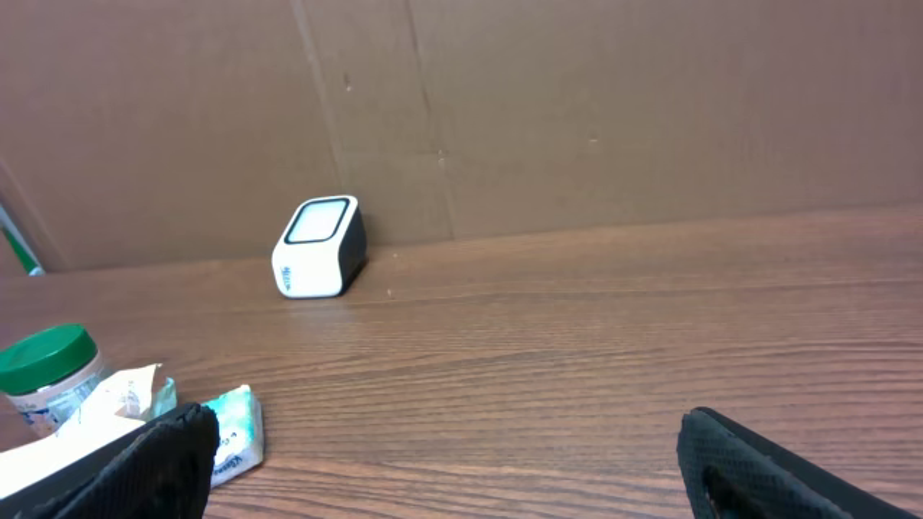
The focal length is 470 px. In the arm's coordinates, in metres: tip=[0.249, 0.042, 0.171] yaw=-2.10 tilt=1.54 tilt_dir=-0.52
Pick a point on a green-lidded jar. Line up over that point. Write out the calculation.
Green-lidded jar: pixel (52, 368)
Where the gripper would land: below the image
Error right in the image ≈ -0.351 m
Error up in the image ≈ 0.222 m
Image right, in the arm's axes = (cos(yaw), sin(yaw)) = (cos(-2.10), sin(-2.10)) = (-0.505, -0.863)
Image up, in the arm's axes = (-sin(yaw), cos(yaw)) = (0.863, -0.505)
Move = error right × image right + error up × image up = -0.351 × (-0.505, -0.863) + 0.222 × (0.863, -0.505) = (0.369, 0.191) m
New position = tip + move = (0.249, 0.042) + (0.369, 0.191) = (0.618, 0.233) m
Distance to move = √(0.369² + 0.191²) = 0.416 m
Lined up before the move (within 0.02 m)? 0.416 ≥ 0.02, so no
